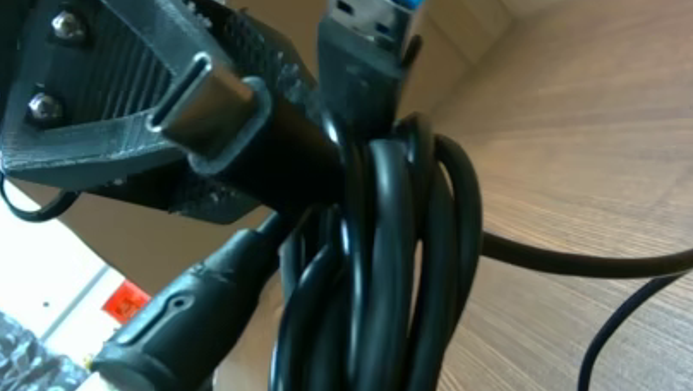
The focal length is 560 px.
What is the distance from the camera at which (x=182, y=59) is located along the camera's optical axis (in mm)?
112

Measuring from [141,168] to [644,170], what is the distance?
1.295ft

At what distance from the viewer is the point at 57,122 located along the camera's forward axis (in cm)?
13.5

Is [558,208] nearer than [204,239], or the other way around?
[558,208]

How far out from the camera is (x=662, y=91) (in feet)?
1.56

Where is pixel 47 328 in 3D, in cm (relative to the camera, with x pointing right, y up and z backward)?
(-134.1, -59.5, -243.0)

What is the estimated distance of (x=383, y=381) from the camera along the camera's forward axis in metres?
0.08

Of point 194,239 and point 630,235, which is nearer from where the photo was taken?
point 630,235

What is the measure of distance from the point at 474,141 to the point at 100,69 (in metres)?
0.64

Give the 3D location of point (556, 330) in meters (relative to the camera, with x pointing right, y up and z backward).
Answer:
(0.140, -0.090, -0.366)

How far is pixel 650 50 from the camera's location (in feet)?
1.78

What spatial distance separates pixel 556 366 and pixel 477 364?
7.1cm

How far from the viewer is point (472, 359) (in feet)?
1.34

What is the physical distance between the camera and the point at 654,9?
0.60m

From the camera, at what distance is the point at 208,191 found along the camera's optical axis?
0.17 m

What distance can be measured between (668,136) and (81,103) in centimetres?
42.4

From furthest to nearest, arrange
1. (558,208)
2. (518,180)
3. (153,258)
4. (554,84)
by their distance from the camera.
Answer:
(153,258) > (554,84) > (518,180) > (558,208)
